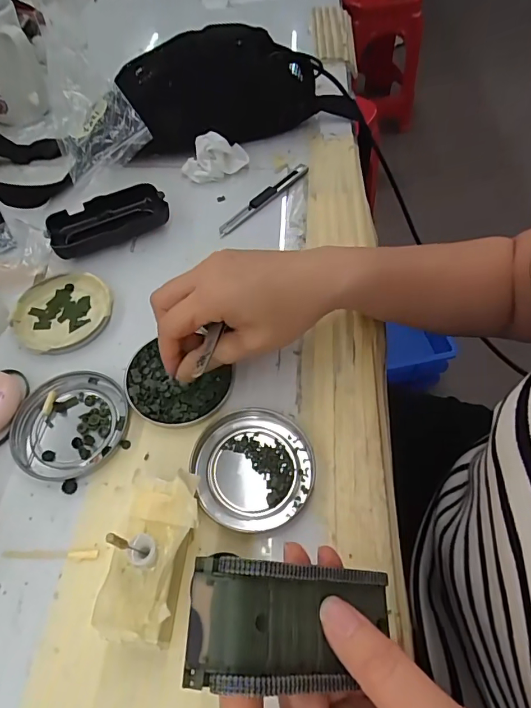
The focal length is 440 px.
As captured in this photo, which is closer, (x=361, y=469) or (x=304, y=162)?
(x=361, y=469)

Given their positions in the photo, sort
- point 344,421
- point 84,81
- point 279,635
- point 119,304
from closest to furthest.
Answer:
point 279,635 < point 344,421 < point 119,304 < point 84,81

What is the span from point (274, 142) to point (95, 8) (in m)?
0.606

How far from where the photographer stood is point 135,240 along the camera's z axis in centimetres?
40.8

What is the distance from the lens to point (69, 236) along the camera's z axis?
40.9cm

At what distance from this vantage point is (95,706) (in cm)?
23.2

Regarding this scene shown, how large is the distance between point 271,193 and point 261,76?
0.450 feet

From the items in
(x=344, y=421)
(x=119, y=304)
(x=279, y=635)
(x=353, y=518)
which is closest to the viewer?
(x=279, y=635)

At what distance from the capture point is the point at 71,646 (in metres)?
0.246

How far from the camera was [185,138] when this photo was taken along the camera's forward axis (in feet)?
1.543

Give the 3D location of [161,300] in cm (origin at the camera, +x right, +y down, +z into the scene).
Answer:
(-7.1, -3.7, 29.5)

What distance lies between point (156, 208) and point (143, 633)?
338 millimetres

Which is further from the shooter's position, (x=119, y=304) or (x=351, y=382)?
(x=119, y=304)

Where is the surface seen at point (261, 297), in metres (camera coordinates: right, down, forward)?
(-0.003, -0.036, 0.272)

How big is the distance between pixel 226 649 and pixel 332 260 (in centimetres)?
22.0

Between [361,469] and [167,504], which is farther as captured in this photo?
[361,469]

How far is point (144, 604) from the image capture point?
22.7 centimetres

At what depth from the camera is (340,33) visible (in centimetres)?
62.4

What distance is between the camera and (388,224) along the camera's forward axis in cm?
147.3

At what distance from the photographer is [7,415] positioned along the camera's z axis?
30.2cm

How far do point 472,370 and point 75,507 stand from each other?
0.578 meters

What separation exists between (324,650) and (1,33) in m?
0.609

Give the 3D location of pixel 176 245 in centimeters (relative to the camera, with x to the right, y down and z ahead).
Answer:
(-8.5, -10.4, 40.9)
